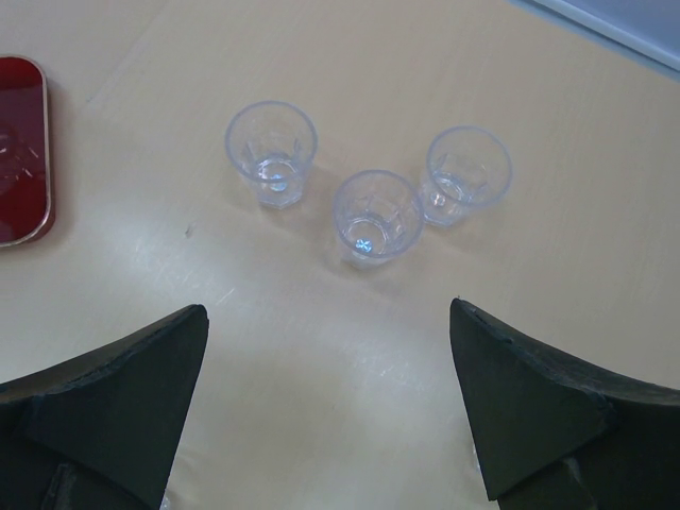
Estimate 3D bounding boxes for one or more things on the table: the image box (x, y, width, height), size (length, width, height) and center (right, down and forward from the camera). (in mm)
clear plastic cup: [225, 101, 93, 107], [59, 59, 64], [-51, -75, 328] mm
clear plastic cup: [333, 170, 91, 99], [70, 65, 59], [26, -24, 324] mm

